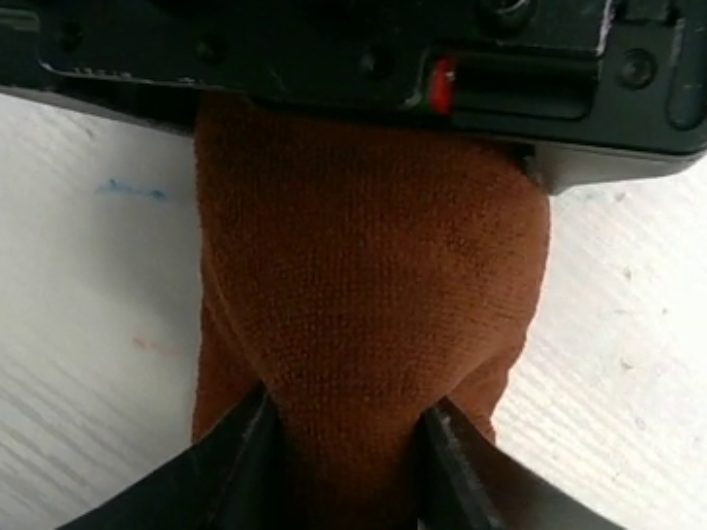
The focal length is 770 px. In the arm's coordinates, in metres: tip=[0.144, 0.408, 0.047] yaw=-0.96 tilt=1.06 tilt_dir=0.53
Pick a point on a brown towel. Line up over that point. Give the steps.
Brown towel: at (375, 259)
Spot straight below the gripper: (348, 402)
Error right in the picture ≈ 0.001 m
Error up in the picture ≈ 0.020 m
Picture right, in the arm's axes = (cos(yaw), sin(yaw)) = (cos(-0.96), sin(-0.96)) = (0.574, -0.819)
Picture up, in the arm's axes = (-sin(yaw), cos(yaw)) = (0.819, 0.574)
Move = error right × picture right + error up × picture up = 0.001 × (0.574, -0.819) + 0.020 × (0.819, 0.574) = (0.017, 0.011) m
Goal = tip + move = (0.144, 0.408) + (0.017, 0.011) = (0.161, 0.419) m
Length of the move = √(0.017² + 0.011²) = 0.02025 m
Lined up before moving (within 0.02 m)? 0.02025 ≥ 0.02, so no
